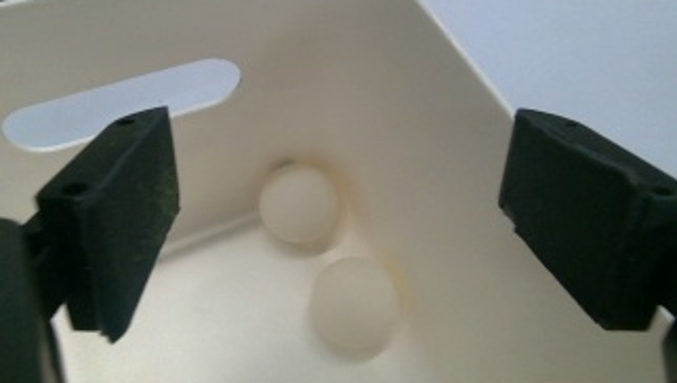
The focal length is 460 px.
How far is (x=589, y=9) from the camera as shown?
36.4cm

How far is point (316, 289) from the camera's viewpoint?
0.235 meters

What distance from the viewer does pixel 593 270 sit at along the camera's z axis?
0.284 ft

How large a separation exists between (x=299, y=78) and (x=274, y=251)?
0.100 m

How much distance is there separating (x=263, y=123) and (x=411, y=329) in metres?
0.118

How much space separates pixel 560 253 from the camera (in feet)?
0.308

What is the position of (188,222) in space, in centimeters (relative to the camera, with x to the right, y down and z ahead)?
(-7.9, 1.6, 23.5)

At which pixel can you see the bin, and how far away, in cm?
(371, 72), 16.4 cm

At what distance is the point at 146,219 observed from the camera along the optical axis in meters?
0.088

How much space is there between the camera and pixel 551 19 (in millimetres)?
353

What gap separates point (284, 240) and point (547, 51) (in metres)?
0.240

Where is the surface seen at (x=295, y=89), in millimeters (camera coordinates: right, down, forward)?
(-18, -42, 188)

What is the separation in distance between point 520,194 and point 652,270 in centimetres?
2.9

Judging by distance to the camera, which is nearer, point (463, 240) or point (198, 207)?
point (463, 240)

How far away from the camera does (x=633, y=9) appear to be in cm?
36.9

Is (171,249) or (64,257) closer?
(64,257)

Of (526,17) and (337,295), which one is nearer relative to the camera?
(337,295)

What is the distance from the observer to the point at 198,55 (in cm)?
15.4
